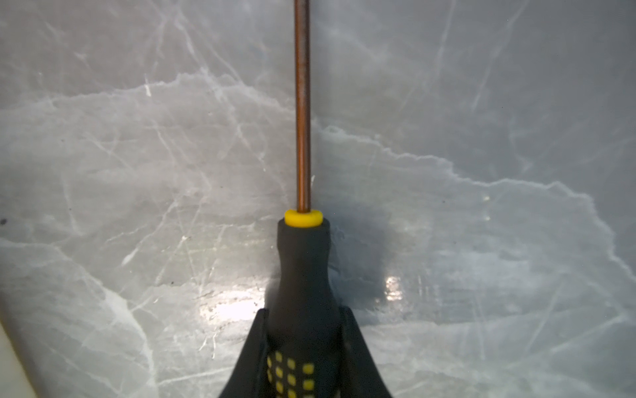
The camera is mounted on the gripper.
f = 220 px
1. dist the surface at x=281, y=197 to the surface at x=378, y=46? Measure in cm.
It's about 6.0 cm.
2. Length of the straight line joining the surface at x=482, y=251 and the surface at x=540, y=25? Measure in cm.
That's roughly 7.3 cm.
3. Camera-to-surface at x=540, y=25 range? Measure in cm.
Around 7.1 cm.
